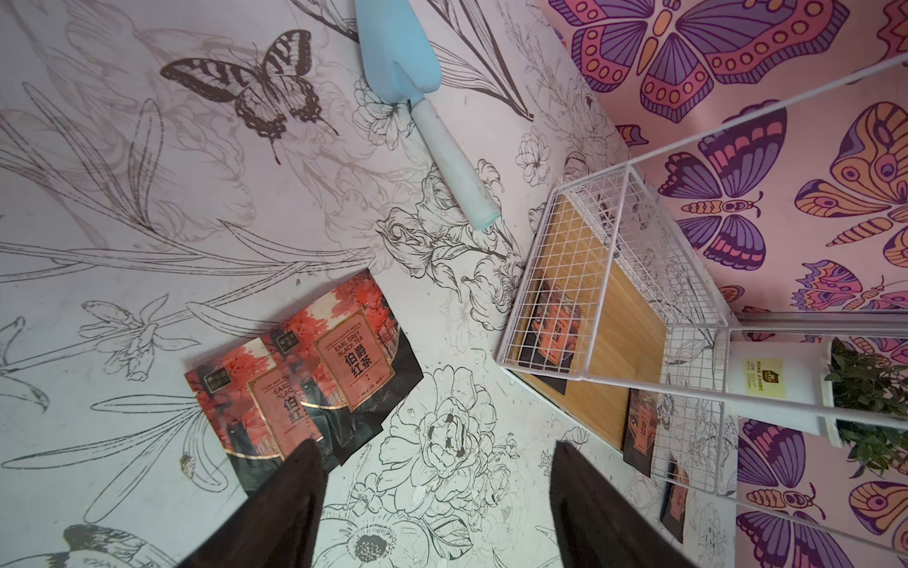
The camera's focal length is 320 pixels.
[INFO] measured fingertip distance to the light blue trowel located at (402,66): 255 mm
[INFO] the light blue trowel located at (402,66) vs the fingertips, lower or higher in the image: higher
